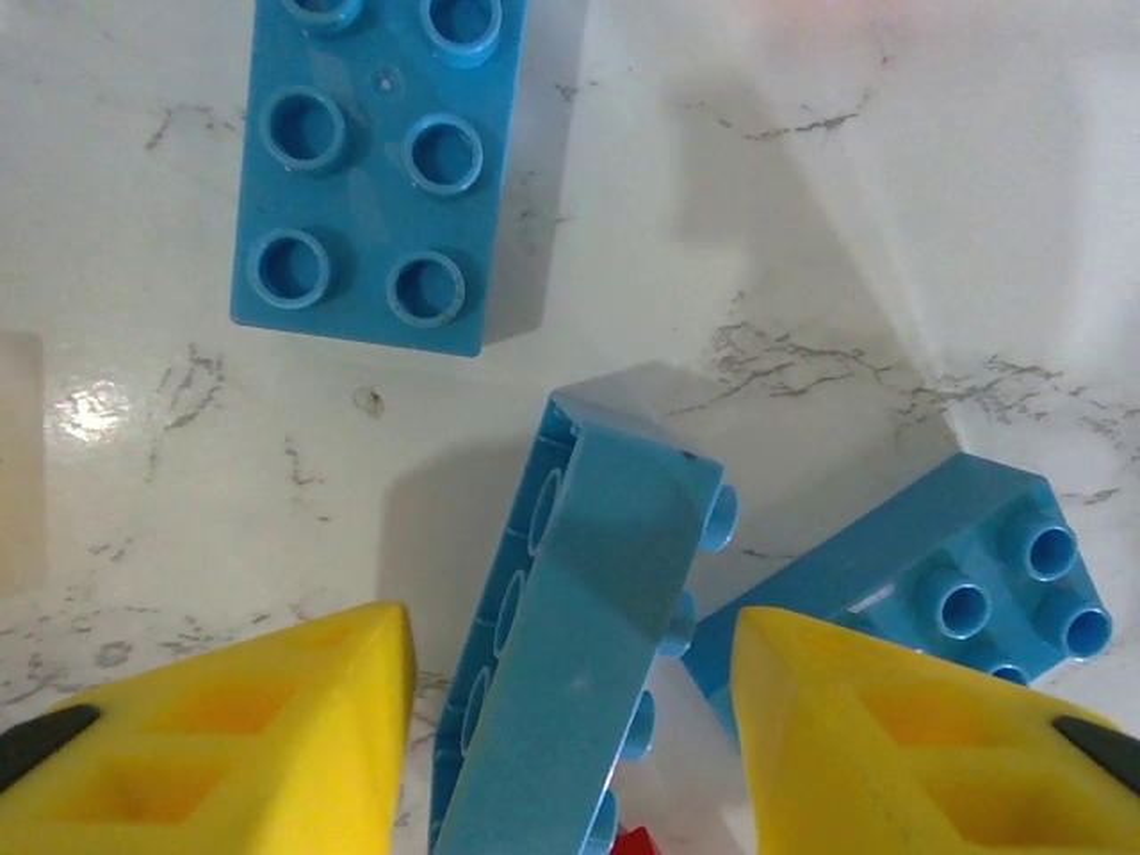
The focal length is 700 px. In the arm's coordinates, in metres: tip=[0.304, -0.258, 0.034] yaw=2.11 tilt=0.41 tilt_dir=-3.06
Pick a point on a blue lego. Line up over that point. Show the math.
Blue lego: pixel (588, 588)
Spot straight below the gripper: (574, 641)
Offset right in the image ≈ -0.001 m
Offset up in the image ≈ 0.011 m
Image right, in the arm's axes = (cos(yaw), sin(yaw)) = (cos(2.11), sin(2.11)) = (-0.513, 0.858)
Image up, in the arm's axes = (-sin(yaw), cos(yaw)) = (-0.858, -0.513)
Move = offset right × image right + offset up × image up = -0.001 × (-0.513, 0.858) + 0.011 × (-0.858, -0.513) = (-0.009, -0.007) m
Goal = tip + move = (0.304, -0.258) + (-0.009, -0.007) = (0.295, -0.265) m
Distance to move = √((-0.009)² + (-0.007)²) = 0.011 m
Lined up already (within 0.02 m)? 0.011 < 0.02, so yes
